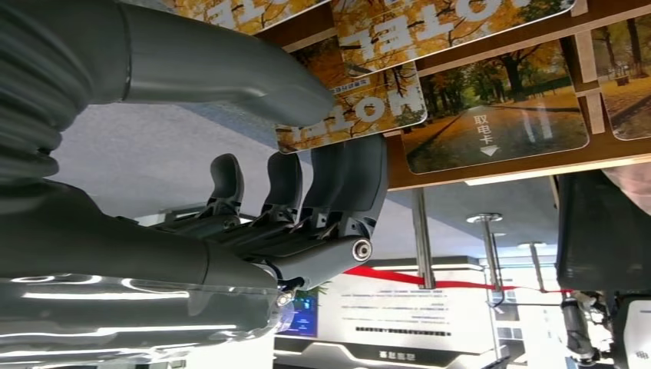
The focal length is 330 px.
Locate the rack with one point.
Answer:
[507,165]

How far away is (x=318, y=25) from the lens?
9.1cm
